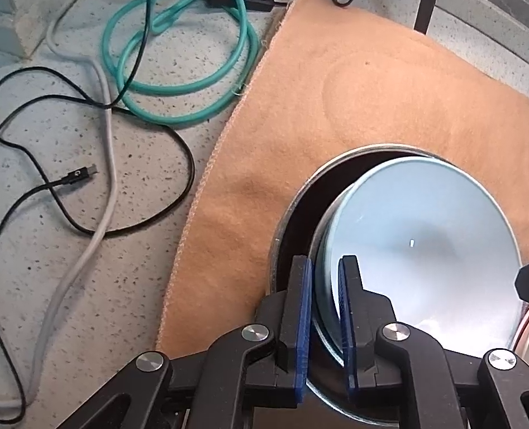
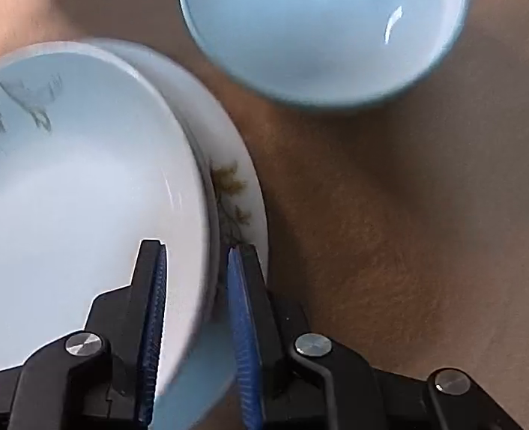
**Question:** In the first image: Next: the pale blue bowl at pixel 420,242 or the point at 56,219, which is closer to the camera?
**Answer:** the pale blue bowl at pixel 420,242

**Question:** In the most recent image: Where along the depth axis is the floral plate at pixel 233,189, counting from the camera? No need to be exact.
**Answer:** 7in

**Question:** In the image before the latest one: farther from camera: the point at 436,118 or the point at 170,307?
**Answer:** the point at 436,118

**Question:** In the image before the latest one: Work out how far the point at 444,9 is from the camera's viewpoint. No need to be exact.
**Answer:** 14in

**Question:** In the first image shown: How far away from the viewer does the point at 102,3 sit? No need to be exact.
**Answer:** 11in

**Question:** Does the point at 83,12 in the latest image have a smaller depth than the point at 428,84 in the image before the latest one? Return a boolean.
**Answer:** true

